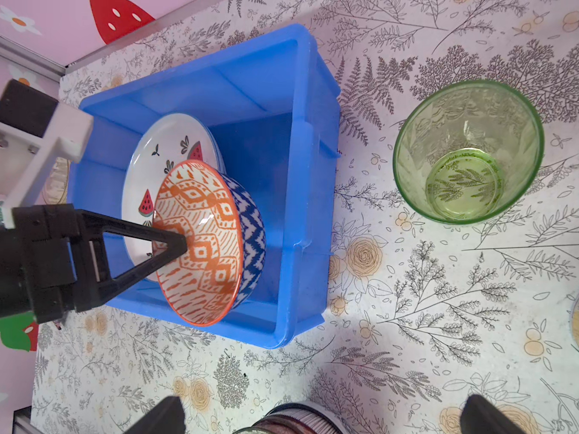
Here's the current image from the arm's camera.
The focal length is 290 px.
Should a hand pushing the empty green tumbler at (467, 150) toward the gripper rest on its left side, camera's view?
No
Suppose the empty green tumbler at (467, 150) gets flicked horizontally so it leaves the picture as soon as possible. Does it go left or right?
Right
